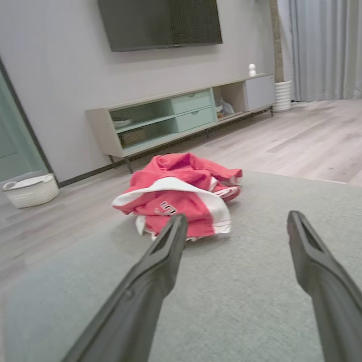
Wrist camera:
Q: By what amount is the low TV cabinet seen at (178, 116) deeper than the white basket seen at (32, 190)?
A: around 0.34 meters
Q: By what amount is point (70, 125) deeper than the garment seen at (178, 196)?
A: around 1.82 meters
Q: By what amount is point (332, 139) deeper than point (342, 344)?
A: around 1.67 meters
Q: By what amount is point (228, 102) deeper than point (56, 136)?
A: around 0.72 meters
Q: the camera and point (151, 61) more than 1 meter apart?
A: yes
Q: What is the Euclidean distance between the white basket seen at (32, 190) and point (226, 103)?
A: around 1.93 meters
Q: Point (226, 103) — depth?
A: around 2.73 meters
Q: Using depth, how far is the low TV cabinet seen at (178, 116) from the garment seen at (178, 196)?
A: around 1.98 meters
